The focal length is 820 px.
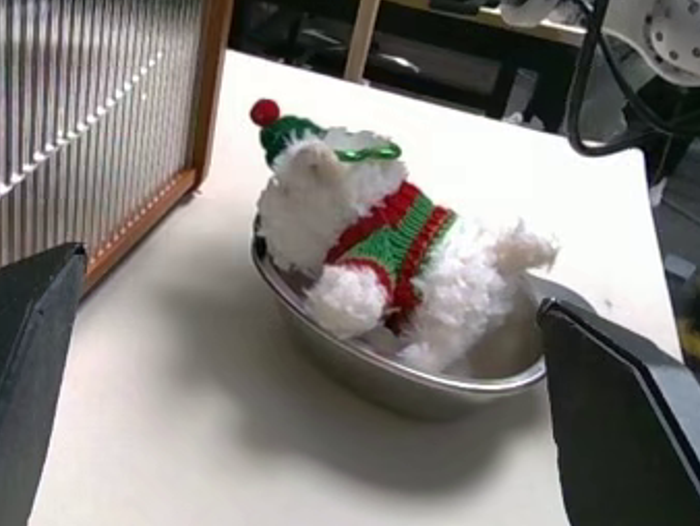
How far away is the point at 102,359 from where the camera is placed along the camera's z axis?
1.190 feet

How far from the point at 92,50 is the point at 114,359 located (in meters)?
0.14

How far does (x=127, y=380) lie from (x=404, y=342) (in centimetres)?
12.7

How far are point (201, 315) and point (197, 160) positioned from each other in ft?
0.41

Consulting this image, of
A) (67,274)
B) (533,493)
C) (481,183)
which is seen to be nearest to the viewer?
(67,274)

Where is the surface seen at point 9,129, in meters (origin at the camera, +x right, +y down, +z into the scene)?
(-0.114, -0.045, 0.262)

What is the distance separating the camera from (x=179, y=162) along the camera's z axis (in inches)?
18.17

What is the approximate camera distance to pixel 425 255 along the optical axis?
38.2 cm

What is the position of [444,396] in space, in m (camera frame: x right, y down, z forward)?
(0.039, 0.056, 0.350)

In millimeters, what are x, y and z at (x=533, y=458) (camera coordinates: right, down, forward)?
(79, 85, 369)

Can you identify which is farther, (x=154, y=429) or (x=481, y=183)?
(x=481, y=183)

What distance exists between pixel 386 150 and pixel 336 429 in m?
0.13

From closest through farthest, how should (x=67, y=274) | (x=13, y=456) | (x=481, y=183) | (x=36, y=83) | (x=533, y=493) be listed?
1. (x=13, y=456)
2. (x=67, y=274)
3. (x=36, y=83)
4. (x=533, y=493)
5. (x=481, y=183)

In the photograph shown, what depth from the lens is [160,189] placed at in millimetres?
444

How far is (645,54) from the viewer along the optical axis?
42.1 centimetres

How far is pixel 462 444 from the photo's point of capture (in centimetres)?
36.6

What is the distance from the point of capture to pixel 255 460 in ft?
1.09

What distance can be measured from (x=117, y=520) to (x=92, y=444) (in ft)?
0.13

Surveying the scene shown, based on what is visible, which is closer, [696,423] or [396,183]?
[696,423]

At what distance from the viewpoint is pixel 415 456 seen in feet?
1.17

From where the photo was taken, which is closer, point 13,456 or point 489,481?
point 13,456

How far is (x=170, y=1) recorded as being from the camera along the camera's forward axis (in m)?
0.37

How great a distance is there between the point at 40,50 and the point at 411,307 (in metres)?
0.20
